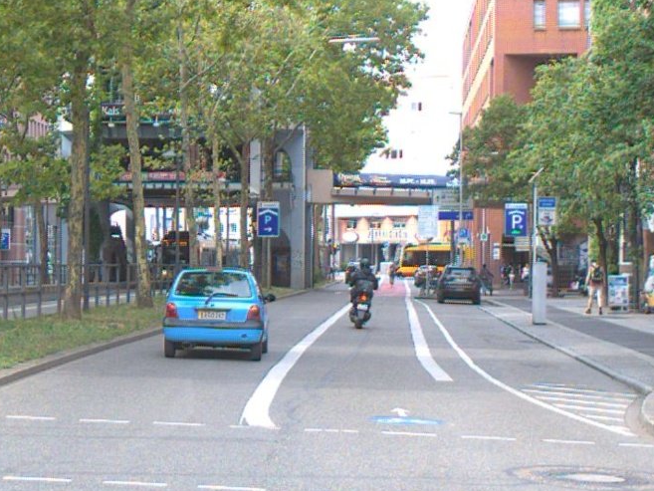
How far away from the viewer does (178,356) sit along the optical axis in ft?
81.8

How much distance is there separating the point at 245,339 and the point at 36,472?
1295 cm

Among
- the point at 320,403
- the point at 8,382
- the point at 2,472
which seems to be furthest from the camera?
the point at 8,382

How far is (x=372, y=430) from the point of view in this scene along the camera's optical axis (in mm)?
14943

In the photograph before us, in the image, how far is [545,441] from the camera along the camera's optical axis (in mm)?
14772

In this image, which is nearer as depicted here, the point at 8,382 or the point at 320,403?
the point at 320,403

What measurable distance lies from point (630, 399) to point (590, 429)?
3.97 m

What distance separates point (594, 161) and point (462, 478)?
1680 inches

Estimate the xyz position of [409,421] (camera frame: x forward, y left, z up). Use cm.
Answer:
(1615, -81, -167)

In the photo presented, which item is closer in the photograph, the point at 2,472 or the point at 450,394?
the point at 2,472

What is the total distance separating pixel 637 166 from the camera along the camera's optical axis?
53.9 meters

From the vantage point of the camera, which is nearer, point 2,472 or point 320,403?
point 2,472

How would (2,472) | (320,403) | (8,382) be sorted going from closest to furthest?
(2,472) < (320,403) < (8,382)

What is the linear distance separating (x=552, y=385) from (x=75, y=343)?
809 centimetres

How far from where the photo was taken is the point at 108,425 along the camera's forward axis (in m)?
14.7

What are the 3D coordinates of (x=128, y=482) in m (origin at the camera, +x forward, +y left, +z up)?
(11.10, 1.38, -1.57)

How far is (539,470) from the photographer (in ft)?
41.7

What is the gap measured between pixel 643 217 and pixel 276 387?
1825 inches

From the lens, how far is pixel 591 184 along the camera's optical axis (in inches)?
2363

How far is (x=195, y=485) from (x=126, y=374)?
32.8 feet

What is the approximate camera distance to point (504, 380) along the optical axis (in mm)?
22234

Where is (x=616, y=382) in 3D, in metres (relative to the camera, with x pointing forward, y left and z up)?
(22.51, -3.92, -1.80)

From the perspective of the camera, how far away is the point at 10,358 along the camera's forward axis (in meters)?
21.5
